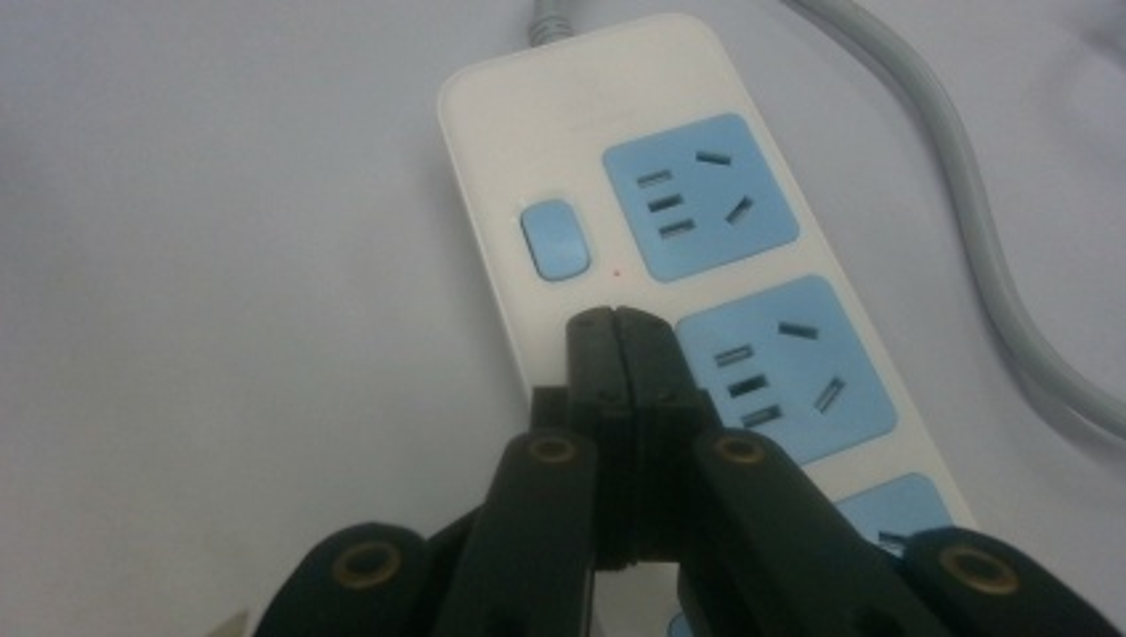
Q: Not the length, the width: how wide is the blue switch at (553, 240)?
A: 1.1 centimetres
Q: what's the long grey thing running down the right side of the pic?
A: It's a thick grey cable.
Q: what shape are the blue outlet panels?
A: squarish with rounded corners
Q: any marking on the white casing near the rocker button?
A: Yes, there's a tiny red dot on the casing.
